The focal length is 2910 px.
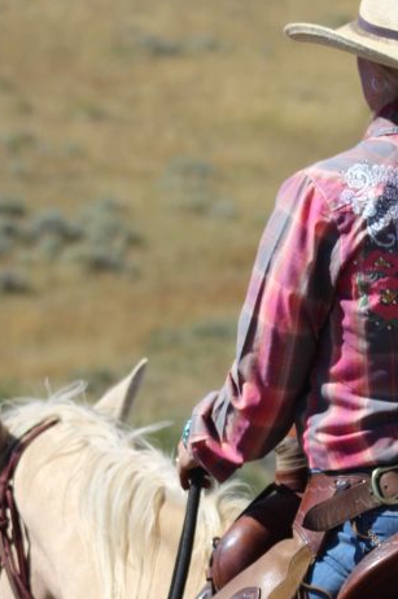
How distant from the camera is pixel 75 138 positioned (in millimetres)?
60595

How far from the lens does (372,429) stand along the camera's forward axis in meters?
5.50

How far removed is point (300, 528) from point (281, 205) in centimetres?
64

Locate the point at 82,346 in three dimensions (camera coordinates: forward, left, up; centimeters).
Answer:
(3559, 143, -58)

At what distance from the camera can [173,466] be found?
7333 millimetres

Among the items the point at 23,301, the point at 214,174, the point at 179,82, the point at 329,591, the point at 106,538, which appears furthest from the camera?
the point at 179,82

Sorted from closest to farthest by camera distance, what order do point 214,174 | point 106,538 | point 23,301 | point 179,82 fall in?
point 106,538
point 23,301
point 214,174
point 179,82

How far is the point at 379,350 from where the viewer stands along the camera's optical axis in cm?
543

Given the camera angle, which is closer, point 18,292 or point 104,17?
point 18,292

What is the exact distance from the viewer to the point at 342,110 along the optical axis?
63.4 meters

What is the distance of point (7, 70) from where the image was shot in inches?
2713

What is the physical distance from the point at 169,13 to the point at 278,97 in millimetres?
13101

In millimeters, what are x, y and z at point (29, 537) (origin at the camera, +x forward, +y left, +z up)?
(7782, 455, -637)

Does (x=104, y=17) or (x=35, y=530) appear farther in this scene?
(x=104, y=17)

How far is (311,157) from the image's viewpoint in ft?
184

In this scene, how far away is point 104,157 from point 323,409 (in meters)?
52.6

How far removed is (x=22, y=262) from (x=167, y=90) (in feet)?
75.5

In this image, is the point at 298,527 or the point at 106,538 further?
the point at 106,538

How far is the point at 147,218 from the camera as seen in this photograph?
1960 inches

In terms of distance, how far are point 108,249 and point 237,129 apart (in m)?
16.9

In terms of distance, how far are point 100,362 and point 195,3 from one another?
47.8 metres

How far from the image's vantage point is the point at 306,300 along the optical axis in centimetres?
549

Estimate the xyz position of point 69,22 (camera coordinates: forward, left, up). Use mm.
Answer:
(76397, 3389, 7236)
